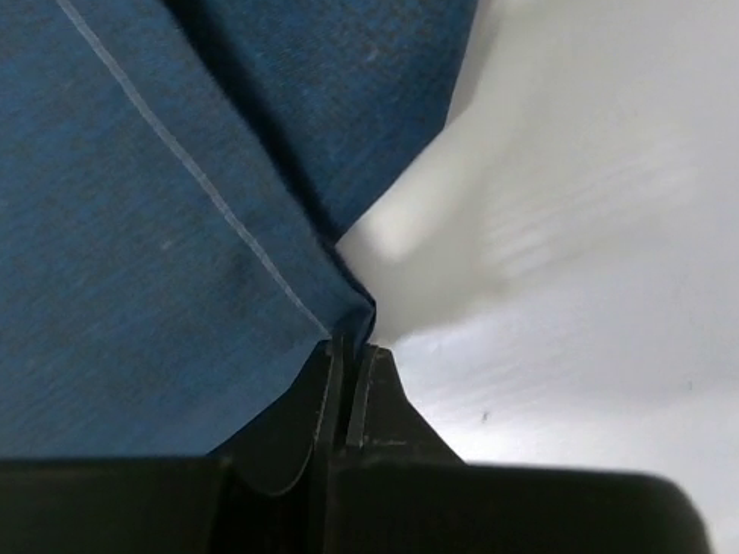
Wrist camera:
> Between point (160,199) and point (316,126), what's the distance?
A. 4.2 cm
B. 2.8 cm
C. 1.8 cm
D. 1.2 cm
A. 4.2 cm
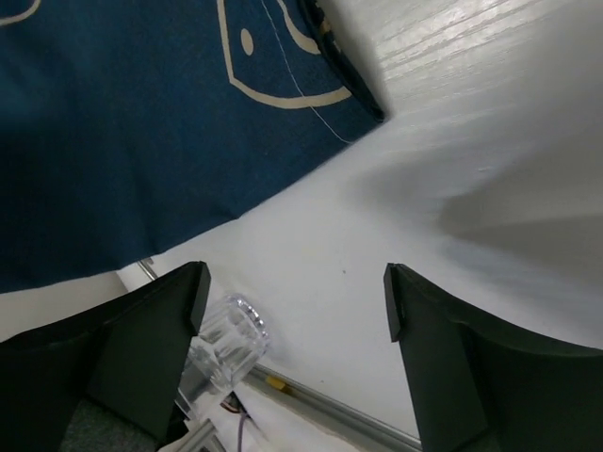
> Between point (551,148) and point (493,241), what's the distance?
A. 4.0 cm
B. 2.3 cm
A. 4.0 cm
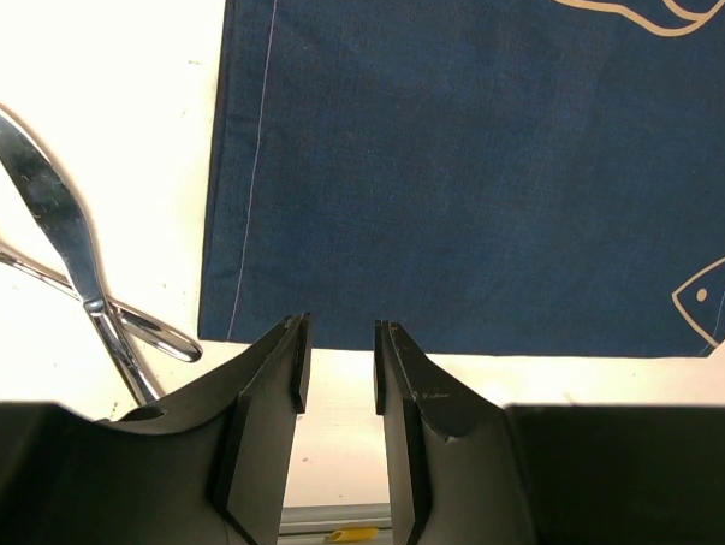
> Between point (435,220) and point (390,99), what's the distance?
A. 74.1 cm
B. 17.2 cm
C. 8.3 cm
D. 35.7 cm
C. 8.3 cm
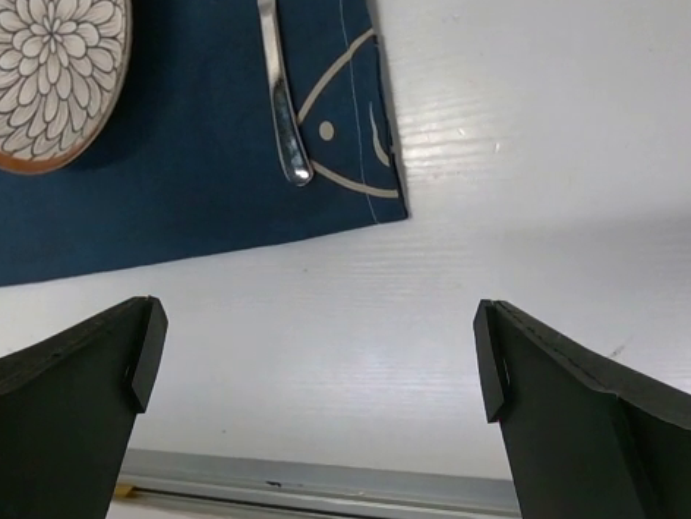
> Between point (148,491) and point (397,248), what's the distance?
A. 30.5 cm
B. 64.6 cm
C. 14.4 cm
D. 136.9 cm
A. 30.5 cm
